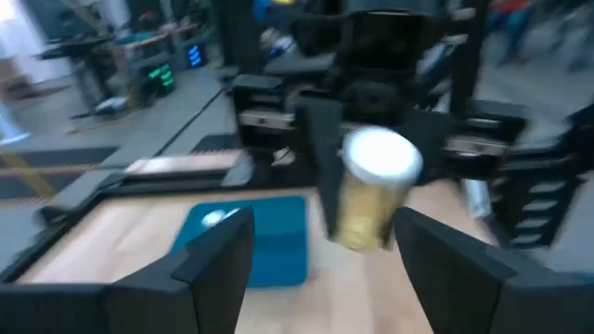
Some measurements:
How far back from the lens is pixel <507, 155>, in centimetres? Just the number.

19.3

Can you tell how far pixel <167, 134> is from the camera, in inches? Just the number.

128.6

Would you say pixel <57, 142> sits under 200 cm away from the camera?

Nope

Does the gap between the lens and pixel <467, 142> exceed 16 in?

Nope

